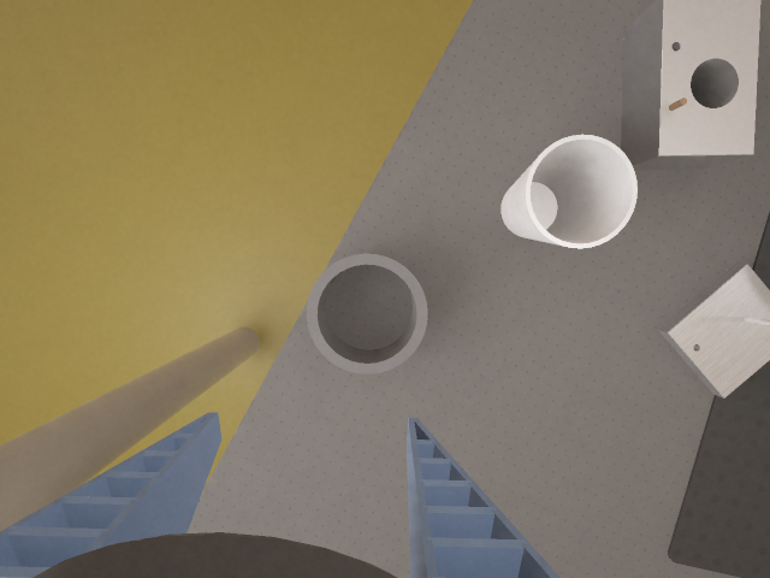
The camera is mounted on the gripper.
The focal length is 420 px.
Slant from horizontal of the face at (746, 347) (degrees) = 0
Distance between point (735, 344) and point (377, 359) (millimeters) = 305
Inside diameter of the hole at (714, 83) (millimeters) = 35
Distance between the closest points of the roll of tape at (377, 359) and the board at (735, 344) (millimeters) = 208
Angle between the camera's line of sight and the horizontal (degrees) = 86
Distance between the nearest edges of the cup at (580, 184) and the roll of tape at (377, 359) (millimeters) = 85
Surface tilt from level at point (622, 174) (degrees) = 83
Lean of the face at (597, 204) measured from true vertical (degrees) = 7
